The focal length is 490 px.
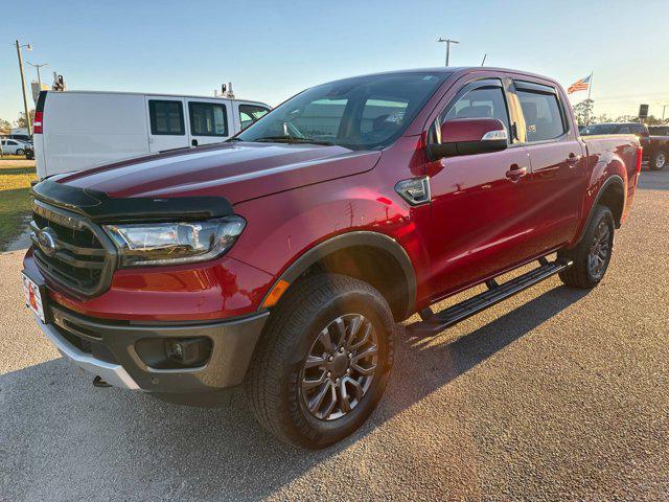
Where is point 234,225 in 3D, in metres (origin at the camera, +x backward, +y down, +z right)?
(-1.89, -0.10, -0.39)

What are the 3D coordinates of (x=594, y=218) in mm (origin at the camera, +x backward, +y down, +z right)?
(-4371, -295, 2328)

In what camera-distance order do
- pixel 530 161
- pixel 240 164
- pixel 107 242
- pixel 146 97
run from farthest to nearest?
pixel 146 97 → pixel 530 161 → pixel 240 164 → pixel 107 242

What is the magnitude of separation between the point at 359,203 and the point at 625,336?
8.46 ft

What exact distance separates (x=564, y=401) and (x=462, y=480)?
980 mm

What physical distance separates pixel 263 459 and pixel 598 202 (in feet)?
12.4

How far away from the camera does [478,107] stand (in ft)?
10.7

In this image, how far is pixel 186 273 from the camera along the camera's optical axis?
183 cm

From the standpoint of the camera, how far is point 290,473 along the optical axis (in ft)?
7.30

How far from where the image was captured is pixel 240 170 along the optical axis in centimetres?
214

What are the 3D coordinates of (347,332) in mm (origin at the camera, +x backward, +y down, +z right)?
(-2381, 395, 64)

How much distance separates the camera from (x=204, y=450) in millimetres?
2393

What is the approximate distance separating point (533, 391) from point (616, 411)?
0.42 meters

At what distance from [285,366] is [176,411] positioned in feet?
3.34

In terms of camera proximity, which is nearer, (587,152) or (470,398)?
(470,398)

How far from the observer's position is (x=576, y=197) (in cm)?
401

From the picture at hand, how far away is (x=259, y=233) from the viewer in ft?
6.34

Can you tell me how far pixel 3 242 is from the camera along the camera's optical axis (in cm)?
685

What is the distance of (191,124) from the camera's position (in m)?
9.95

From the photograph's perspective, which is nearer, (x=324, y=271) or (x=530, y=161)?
(x=324, y=271)

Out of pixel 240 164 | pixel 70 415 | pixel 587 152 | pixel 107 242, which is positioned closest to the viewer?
pixel 107 242

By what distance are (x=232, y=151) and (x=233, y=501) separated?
1705mm

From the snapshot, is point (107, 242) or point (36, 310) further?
point (36, 310)
